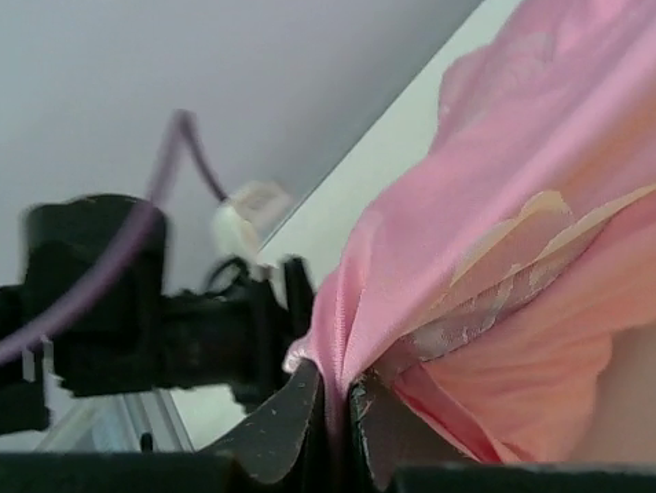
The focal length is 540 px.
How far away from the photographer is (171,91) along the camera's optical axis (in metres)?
0.600

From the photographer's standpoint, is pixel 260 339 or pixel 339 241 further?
pixel 339 241

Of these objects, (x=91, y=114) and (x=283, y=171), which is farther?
(x=283, y=171)

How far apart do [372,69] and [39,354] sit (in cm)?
54.6

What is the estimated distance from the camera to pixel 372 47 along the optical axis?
685 millimetres

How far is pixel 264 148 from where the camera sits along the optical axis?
2.252 ft

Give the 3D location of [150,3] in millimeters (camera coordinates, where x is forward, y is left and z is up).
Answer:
(548, 174, 238)

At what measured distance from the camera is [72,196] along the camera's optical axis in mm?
607

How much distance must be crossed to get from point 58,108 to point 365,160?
0.326 m

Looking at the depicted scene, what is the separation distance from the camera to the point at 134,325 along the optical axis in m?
0.293

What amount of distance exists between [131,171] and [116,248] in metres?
0.389

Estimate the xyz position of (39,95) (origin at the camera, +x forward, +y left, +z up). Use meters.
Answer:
(0.543, 0.281, 0.146)

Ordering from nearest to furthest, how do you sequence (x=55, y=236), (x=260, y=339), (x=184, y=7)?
(x=55, y=236) → (x=260, y=339) → (x=184, y=7)

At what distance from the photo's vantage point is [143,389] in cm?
31.5

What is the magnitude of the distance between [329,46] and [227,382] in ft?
1.513

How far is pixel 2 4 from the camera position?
49.5 cm

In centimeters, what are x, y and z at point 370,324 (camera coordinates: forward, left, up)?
(15.5, -1.2, -2.3)

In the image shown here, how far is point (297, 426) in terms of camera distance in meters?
0.088

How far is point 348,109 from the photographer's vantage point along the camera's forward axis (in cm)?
71.4

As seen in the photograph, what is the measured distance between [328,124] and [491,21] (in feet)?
0.755

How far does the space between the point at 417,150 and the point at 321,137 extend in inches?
6.62

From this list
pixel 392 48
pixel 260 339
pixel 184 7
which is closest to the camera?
pixel 260 339

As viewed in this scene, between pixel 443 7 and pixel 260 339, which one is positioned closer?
pixel 260 339
